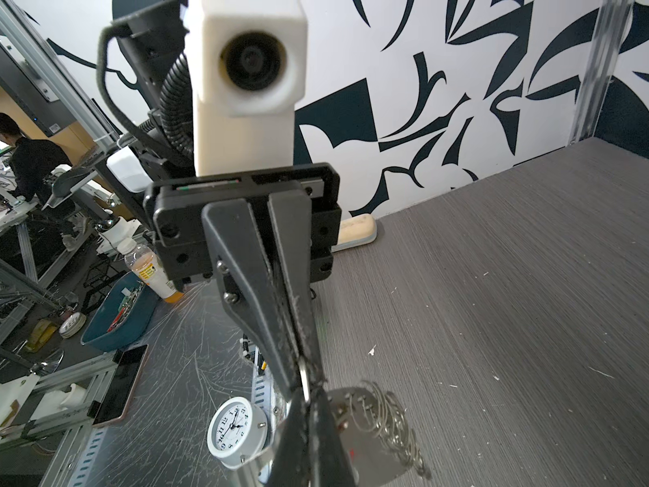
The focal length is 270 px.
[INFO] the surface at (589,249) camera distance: 48.2 cm
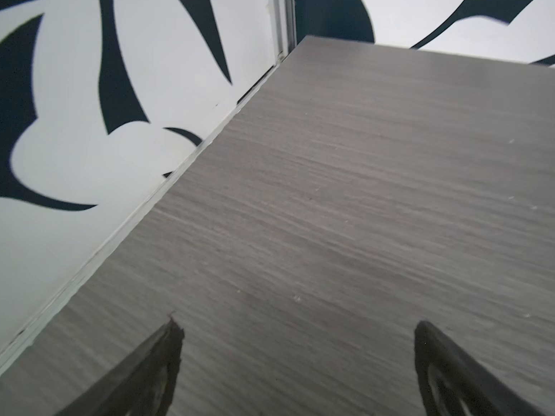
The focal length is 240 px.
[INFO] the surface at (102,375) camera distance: 14.7 cm
